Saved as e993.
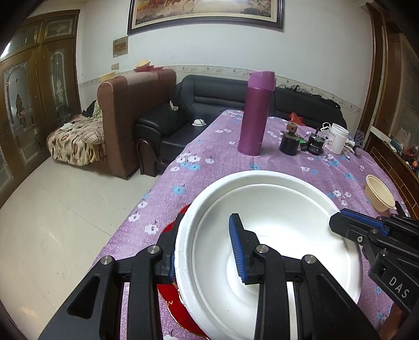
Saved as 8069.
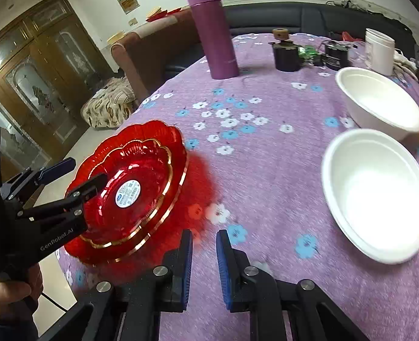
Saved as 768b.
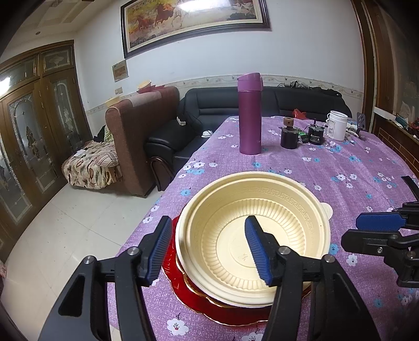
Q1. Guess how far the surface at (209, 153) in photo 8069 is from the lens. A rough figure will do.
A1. 244 mm.

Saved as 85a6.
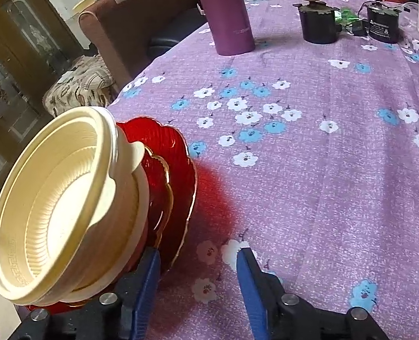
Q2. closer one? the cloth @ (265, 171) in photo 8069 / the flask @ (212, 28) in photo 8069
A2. The cloth.

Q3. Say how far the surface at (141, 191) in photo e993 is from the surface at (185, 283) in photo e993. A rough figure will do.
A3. 1394 mm.

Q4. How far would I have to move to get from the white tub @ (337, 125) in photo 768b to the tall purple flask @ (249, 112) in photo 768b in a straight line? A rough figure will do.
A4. 408 mm.

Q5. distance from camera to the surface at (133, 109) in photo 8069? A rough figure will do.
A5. 1499 mm.

